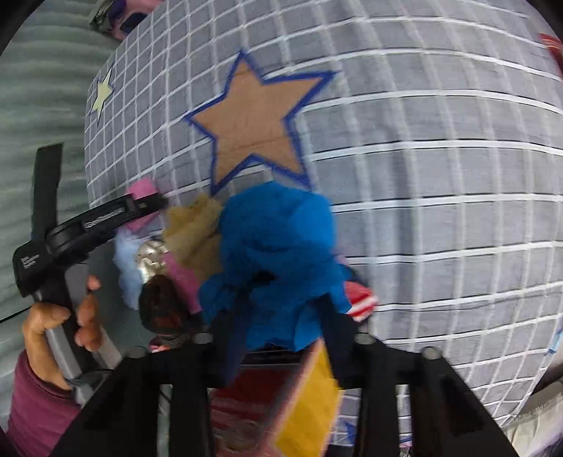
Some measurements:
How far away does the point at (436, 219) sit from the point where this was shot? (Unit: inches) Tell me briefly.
Looks like 5.4 in.
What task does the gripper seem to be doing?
It seems to be picking up or moving a crumpled blue item next to a box.
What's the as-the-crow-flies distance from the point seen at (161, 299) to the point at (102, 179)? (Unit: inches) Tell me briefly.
About 11.6 in.
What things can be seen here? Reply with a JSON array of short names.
["grey cloth with white grid lines", "brown star with blue edge", "small yellow star", "crumpled blue item", "crumpled tan item", "dark brown rounded object", "shiny silver object", "pink objects", "red and white striped item", "red and yellow box", "black gripper jaws", "hand holding a black device"]
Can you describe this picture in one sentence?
A dark gripper reaches toward a crumpled bright blue item among small craft-like objects and a red and yellow box, on a grey cloth with white grid lines, while a hand holds a black device at the left.
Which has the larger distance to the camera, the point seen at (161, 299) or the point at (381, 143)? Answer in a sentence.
That would be the point seen at (161, 299).
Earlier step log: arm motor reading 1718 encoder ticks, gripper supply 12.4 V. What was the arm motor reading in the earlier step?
The arm motor reading was 1718 encoder ticks.
